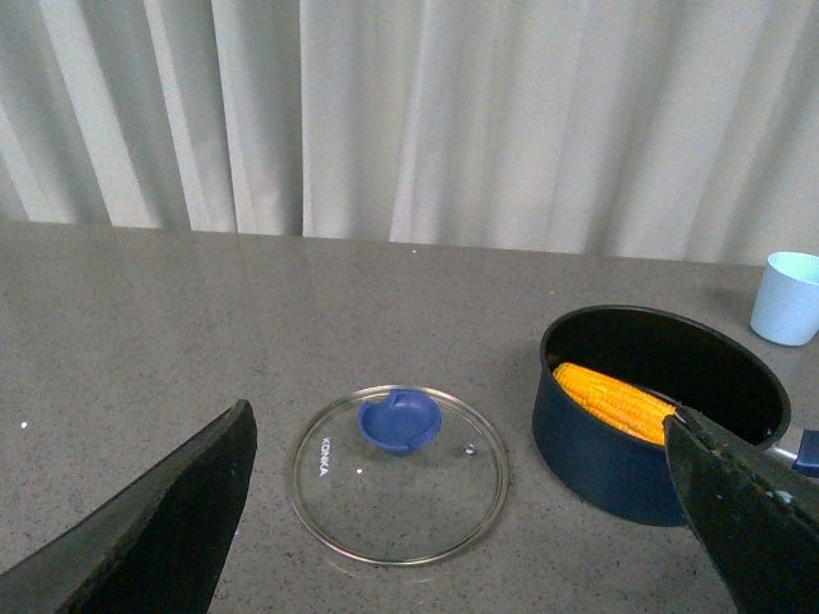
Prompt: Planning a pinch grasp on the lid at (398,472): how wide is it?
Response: ~16.7 cm

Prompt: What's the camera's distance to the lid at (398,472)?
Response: ~38.8 cm

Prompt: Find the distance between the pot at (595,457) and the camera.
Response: ~34.3 cm

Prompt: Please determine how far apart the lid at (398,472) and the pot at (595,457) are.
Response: ~14.3 cm

